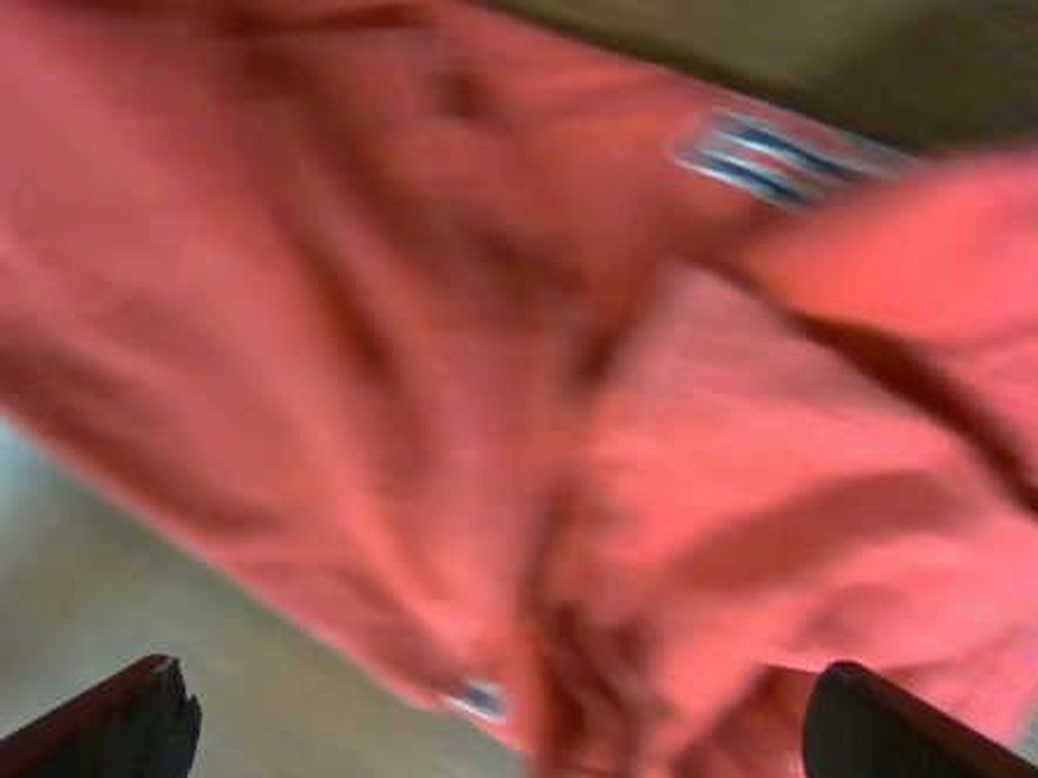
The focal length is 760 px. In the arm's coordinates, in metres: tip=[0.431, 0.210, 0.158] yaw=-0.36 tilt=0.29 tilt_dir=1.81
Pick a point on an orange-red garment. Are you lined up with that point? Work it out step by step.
Orange-red garment: pixel (633, 444)
Where the gripper would land: (578, 451)
Error right in the picture ≈ 0.017 m
Error up in the picture ≈ 0.004 m
Picture right, in the arm's axes = (cos(yaw), sin(yaw)) = (cos(-0.36), sin(-0.36)) = (0.936, -0.352)
Picture up, in the arm's axes = (-sin(yaw), cos(yaw)) = (0.352, 0.936)
Move = error right * picture right + error up * picture up = 0.017 * (0.936, -0.352) + 0.004 * (0.352, 0.936) = (0.017, -0.002) m
New position = tip + move = (0.431, 0.210) + (0.017, -0.002) = (0.448, 0.208) m
Length of the move = sqrt(0.017^2 + (-0.002)^2) = 0.017 m
Lined up (within 0.02 m)? 0.017 < 0.02, so yes
